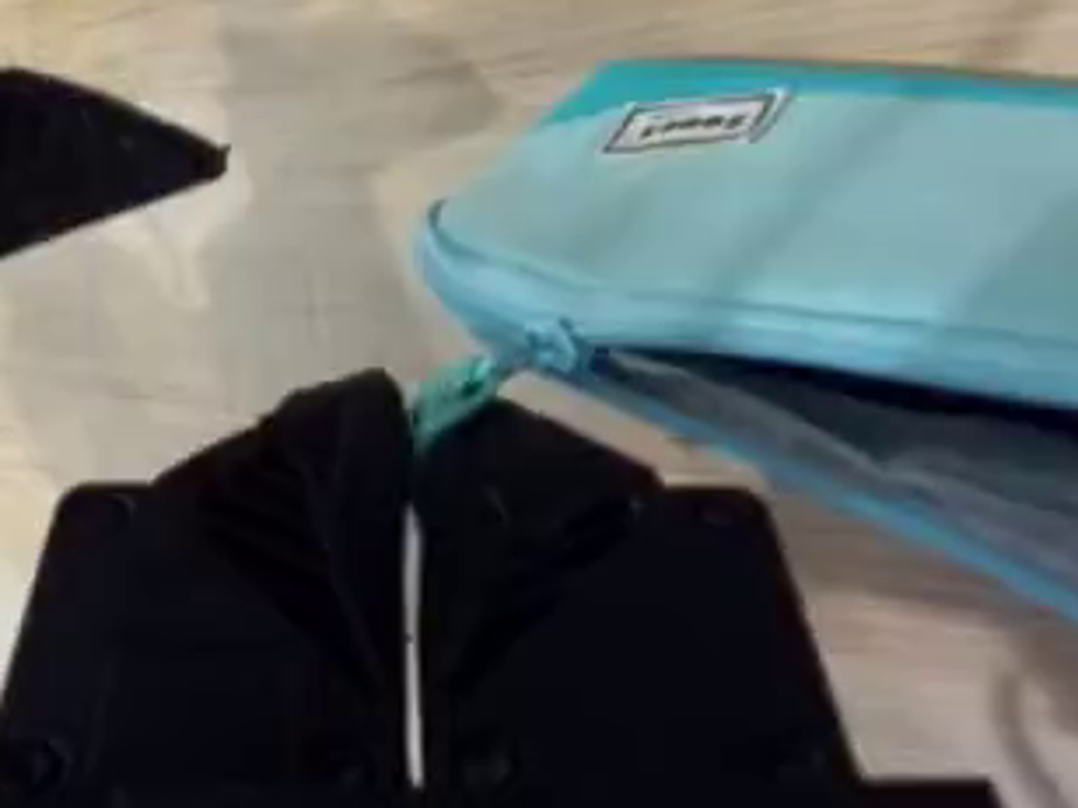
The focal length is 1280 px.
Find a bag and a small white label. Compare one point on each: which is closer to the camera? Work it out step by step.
Bag: pixel (1072, 320), depth ≈ 18.3 cm
Small white label: pixel (701, 124), depth ≈ 26.0 cm
Comparison: 18.3 < 26.0
Answer: bag
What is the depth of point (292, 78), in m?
0.373
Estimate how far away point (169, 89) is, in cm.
40.2
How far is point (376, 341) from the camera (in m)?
0.369
